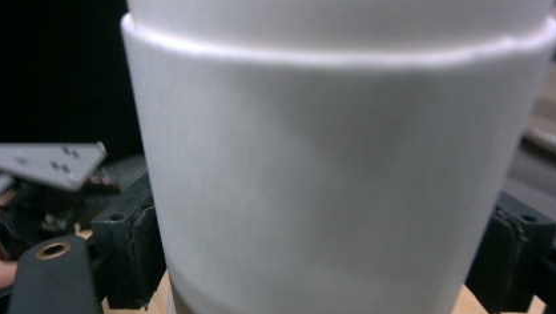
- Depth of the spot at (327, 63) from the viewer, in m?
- 0.034 metres, roughly.
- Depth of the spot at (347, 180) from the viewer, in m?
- 0.040 metres, roughly.
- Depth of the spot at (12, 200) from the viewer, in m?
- 0.217 metres, roughly.
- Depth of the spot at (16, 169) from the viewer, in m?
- 0.204 metres, roughly.
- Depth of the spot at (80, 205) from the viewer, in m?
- 0.269 metres, roughly.
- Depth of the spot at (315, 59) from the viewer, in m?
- 0.034 metres, roughly.
